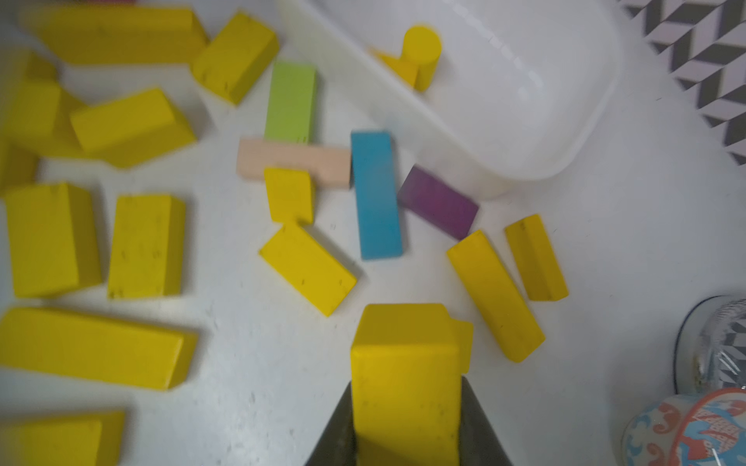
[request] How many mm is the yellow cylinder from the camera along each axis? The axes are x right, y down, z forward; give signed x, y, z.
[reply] (26, -138, 200)
